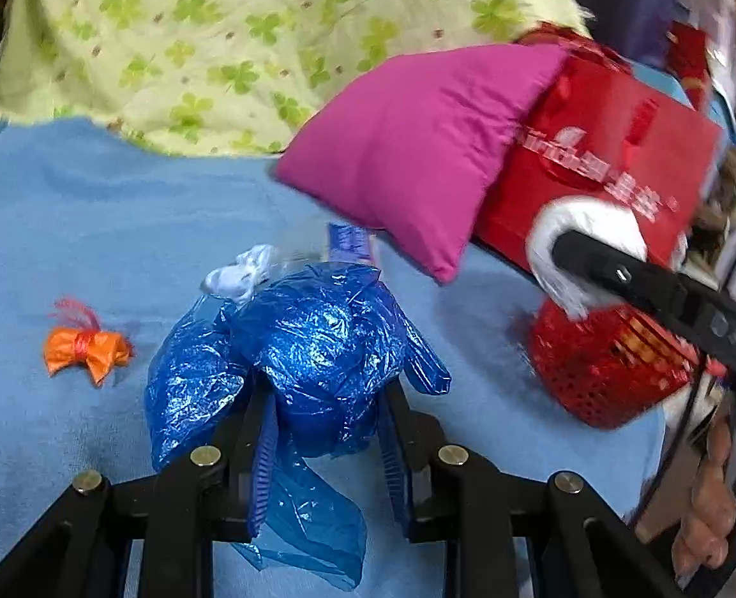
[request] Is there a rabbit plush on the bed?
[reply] No, there is no rabbit plush in view.
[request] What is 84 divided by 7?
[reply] 12
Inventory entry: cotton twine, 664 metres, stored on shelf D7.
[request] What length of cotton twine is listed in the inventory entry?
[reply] The entry lists 664 metres of cotton twine.
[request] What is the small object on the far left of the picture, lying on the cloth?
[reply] An orange tied wrapper
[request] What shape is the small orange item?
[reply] It is shaped like a bow, pinched in the middle.
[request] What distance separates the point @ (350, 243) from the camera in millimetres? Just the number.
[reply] 385
